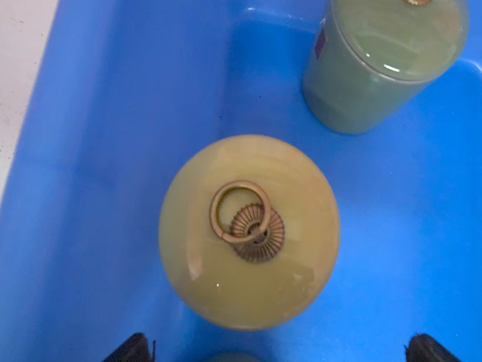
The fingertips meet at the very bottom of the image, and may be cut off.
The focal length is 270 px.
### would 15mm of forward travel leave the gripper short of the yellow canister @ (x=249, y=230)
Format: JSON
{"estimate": true}

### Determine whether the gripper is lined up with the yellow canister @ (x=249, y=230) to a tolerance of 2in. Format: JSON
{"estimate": true}

